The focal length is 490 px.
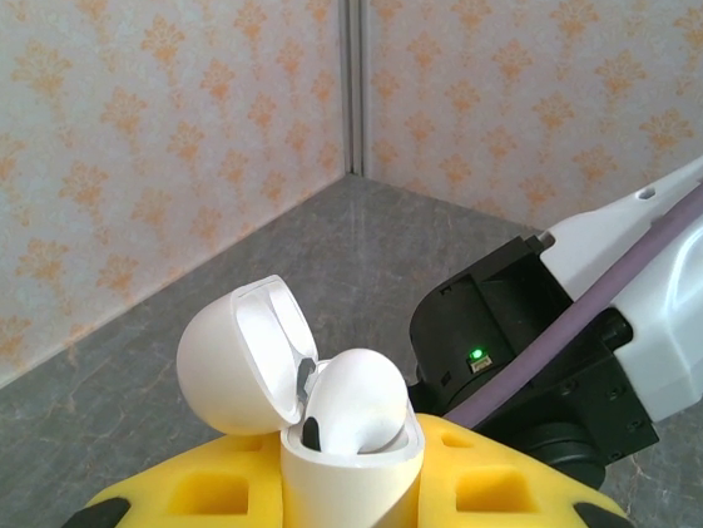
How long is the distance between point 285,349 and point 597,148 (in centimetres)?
72.9

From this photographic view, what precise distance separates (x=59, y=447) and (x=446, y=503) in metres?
0.507

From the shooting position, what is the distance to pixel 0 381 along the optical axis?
0.538 metres

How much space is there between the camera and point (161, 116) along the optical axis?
1.966 ft

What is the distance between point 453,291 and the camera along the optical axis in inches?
7.88

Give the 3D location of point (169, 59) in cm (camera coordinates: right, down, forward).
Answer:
(-21.8, -24.6, 58.5)

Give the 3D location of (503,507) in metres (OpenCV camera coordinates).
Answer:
(0.021, 0.034, 0.070)

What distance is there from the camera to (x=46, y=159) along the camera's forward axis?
508 mm

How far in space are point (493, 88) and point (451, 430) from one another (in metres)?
0.742

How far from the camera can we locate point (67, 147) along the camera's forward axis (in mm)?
520

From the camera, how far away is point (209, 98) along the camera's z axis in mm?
650

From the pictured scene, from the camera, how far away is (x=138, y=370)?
1.742 ft

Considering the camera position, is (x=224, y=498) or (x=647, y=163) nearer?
(x=224, y=498)

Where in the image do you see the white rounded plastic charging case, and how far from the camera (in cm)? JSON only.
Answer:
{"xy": [346, 502], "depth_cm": 6.3}

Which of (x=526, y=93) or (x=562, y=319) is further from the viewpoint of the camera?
(x=526, y=93)

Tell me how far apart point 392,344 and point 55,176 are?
0.410 meters

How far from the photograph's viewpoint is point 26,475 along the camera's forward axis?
1.415 ft

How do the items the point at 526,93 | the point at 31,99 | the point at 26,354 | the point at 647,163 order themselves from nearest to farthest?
the point at 31,99
the point at 26,354
the point at 647,163
the point at 526,93
